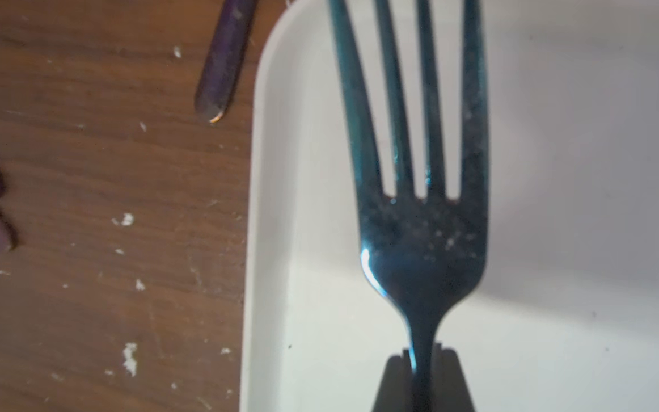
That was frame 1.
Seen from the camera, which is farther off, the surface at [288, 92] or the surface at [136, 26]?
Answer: The surface at [136, 26].
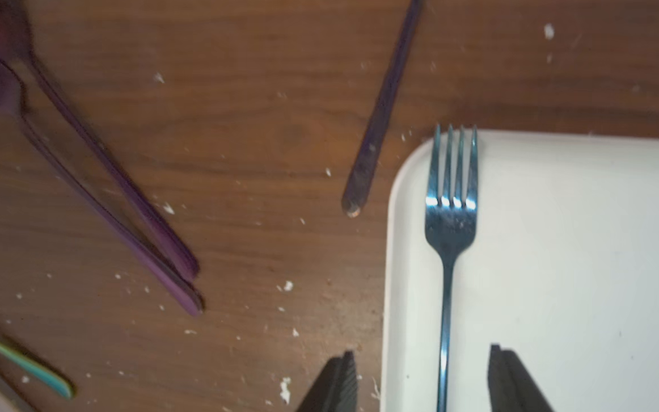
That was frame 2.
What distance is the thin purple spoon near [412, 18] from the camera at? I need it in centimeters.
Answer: 16.3 centimetres.
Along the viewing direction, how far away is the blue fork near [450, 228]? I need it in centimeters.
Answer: 16.7 centimetres.
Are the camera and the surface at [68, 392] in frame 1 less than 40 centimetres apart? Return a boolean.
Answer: True
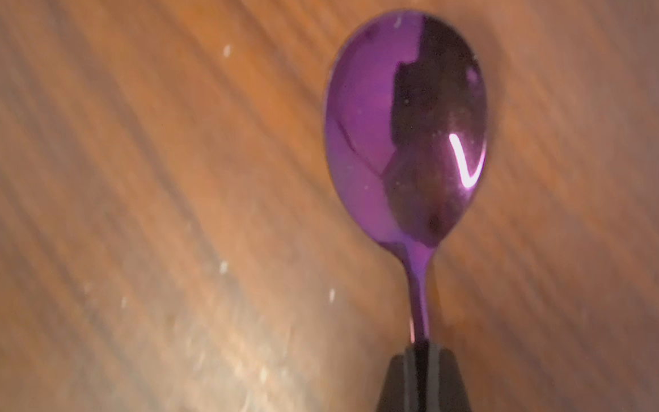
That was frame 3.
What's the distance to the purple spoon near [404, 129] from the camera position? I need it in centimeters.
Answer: 9.2 centimetres.
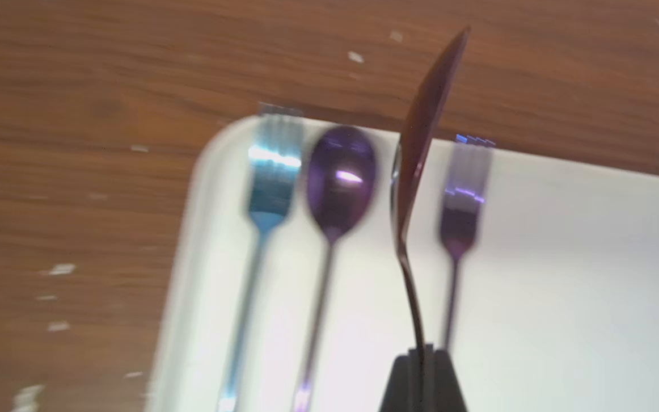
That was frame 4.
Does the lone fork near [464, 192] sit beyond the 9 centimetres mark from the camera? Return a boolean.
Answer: True
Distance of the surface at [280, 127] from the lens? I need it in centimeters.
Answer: 20.8 centimetres.
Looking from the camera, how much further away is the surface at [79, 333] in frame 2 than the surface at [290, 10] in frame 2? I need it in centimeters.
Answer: 10.1 centimetres.
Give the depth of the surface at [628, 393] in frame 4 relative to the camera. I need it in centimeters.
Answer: 19.9 centimetres.
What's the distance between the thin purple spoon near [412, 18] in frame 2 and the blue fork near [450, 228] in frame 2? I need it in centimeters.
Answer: 9.1 centimetres.
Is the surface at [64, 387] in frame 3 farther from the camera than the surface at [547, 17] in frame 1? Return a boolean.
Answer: True
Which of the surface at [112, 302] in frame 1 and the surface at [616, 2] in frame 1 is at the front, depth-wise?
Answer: The surface at [616, 2] in frame 1.
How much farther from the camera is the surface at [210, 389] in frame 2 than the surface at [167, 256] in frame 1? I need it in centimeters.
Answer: 9.3 centimetres.
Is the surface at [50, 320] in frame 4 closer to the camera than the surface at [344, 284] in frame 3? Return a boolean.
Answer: False
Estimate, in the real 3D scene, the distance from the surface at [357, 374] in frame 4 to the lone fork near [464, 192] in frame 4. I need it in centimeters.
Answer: 10.7 centimetres.
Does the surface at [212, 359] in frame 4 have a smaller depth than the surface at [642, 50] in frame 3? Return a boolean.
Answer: False
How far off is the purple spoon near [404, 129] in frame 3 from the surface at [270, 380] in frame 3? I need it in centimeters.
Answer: 7.1 centimetres.
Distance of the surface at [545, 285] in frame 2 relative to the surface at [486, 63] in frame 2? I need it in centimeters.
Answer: 9.7 centimetres.
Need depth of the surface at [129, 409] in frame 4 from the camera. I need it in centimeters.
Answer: 22.2 centimetres.
